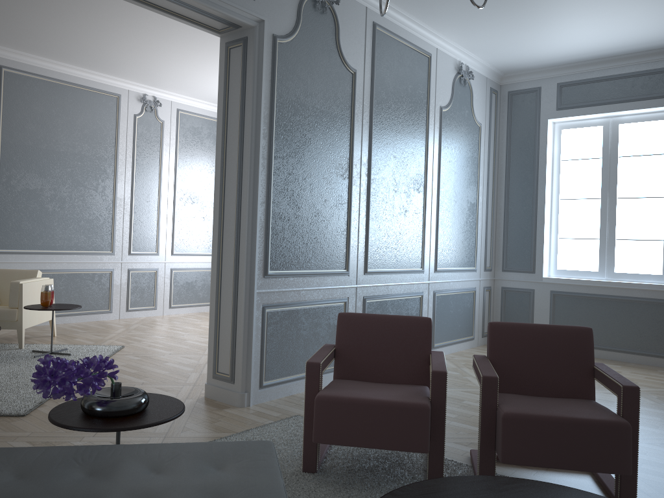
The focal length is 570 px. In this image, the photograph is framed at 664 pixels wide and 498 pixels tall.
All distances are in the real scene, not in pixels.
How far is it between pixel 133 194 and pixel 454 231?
379 centimetres

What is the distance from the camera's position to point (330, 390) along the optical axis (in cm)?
231

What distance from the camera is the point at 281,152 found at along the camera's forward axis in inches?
137

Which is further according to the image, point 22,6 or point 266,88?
point 22,6

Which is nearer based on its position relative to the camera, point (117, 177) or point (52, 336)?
point (52, 336)

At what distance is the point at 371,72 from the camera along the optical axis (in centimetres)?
417

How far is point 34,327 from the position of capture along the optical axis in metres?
5.82

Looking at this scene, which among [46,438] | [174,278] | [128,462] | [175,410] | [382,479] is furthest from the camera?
[174,278]

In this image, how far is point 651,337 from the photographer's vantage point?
5001mm

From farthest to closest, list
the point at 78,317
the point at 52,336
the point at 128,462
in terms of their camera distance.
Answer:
1. the point at 78,317
2. the point at 52,336
3. the point at 128,462

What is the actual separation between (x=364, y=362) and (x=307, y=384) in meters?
0.40

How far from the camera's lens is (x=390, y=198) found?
4.40m

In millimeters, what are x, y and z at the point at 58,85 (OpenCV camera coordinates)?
(-2877, -1611, 6051)

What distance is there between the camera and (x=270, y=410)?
10.7 feet

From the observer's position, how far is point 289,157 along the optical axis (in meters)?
3.53

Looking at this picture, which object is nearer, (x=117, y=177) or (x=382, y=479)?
(x=382, y=479)

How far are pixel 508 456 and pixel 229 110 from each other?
2.41m

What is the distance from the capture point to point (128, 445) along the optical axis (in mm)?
1601

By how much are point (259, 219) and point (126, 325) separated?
3.49 metres

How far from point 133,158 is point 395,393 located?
17.6ft

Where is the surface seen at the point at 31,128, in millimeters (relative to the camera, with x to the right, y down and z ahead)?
(-3056, -1121, 5846)

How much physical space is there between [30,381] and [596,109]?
202 inches

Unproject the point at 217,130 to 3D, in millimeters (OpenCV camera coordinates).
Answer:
(-696, -658, 3494)
